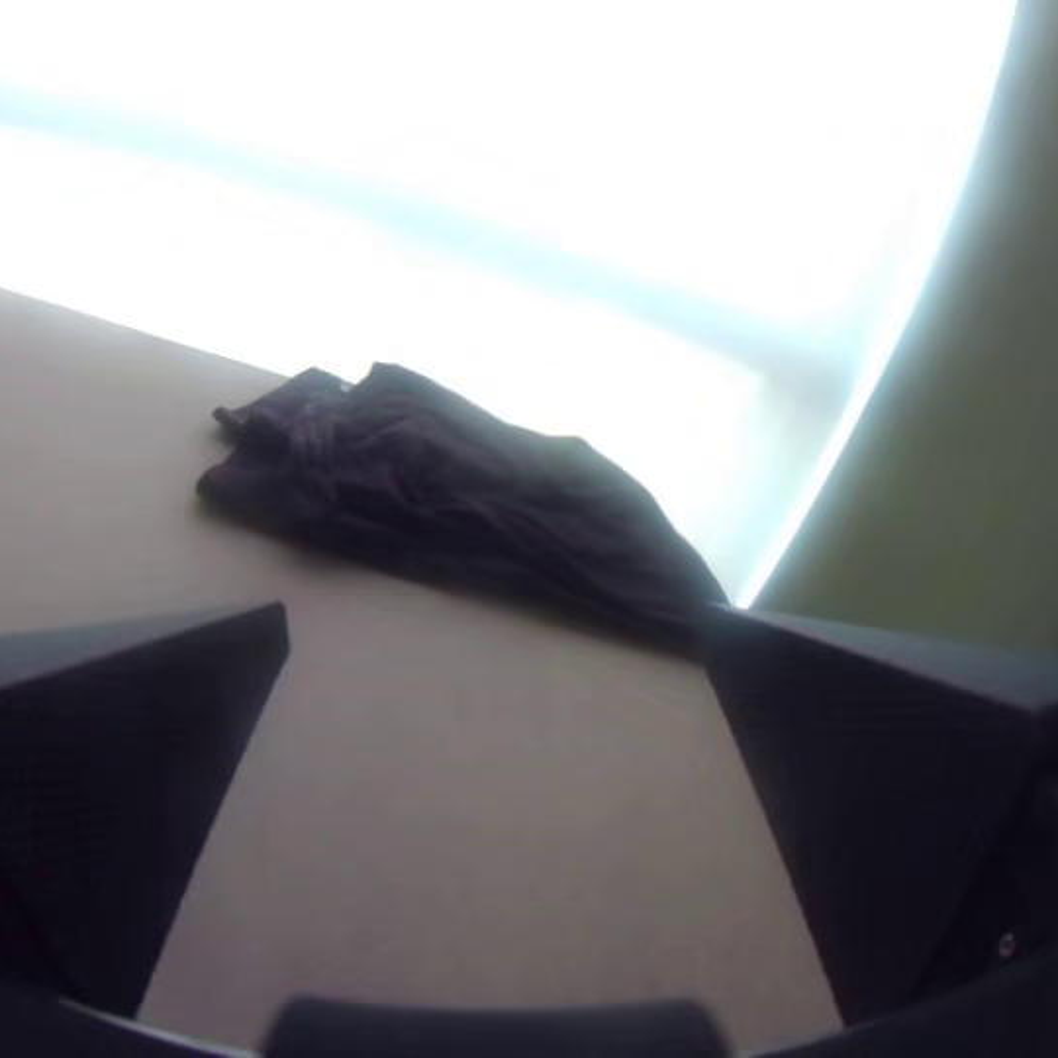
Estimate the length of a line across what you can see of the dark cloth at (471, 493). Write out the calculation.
True span ~ 34.7 cm
Edge pixels: (216, 411), (705, 568)
Apparent span = sqrt((705 - 216)**2 + (568 - 411)**2) = 514 px
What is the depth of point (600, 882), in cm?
21.1
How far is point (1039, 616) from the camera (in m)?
0.945
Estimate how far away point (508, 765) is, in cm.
25.4
